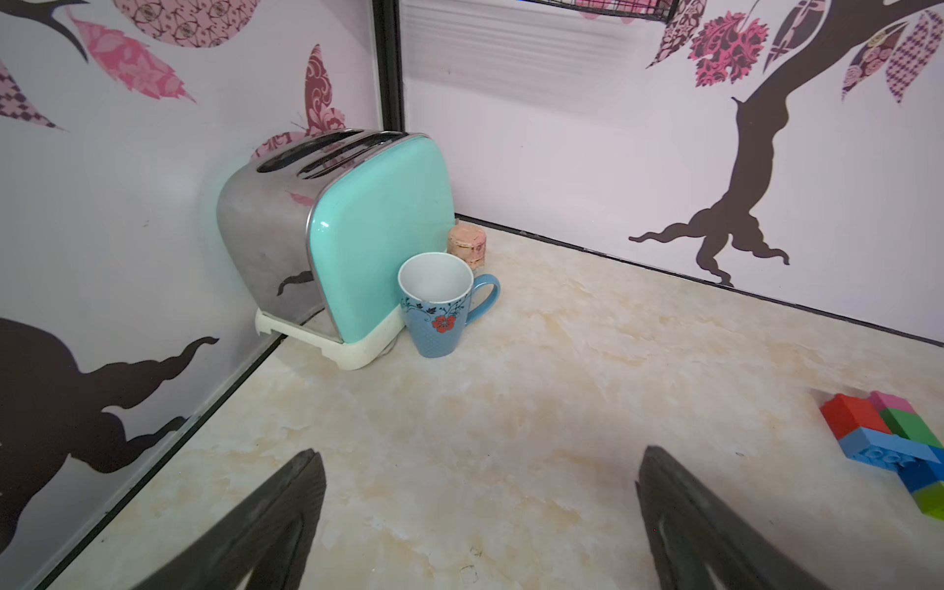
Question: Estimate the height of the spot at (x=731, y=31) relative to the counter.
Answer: Its height is 31.8cm.

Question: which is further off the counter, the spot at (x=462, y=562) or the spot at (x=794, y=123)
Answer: It's the spot at (x=794, y=123).

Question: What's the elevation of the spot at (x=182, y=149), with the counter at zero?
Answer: Its height is 20.5cm.

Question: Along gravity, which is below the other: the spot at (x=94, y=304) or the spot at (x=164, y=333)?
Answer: The spot at (x=164, y=333) is lower.

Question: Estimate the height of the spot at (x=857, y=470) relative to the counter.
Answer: Its height is 0.0cm.

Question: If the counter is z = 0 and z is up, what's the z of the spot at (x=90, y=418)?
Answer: Its height is 3.4cm.

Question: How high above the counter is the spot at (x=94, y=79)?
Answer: It's 26.5cm up.

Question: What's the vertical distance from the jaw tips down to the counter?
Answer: The drop is 23.9cm.

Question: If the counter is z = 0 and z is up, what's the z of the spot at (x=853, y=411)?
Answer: It's 3.1cm up.

